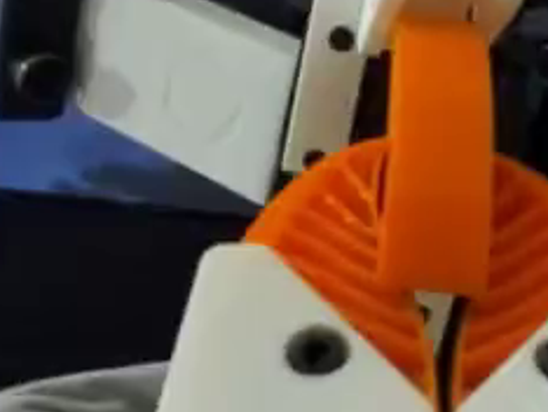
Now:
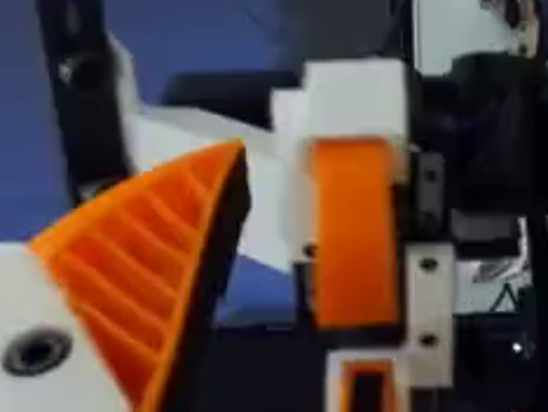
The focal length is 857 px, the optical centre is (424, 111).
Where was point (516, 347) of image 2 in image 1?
hidden
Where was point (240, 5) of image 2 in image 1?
out of view
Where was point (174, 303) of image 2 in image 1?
on the gripper
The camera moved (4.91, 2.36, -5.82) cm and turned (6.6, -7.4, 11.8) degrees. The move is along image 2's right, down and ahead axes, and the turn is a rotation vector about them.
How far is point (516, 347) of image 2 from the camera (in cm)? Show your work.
Same point in image 1: hidden, so can't triangulate
Depth ~ 133.4 cm
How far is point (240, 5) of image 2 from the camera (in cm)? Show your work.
Same point in image 1: out of view, so can't triangulate
Depth ~ 267.7 cm
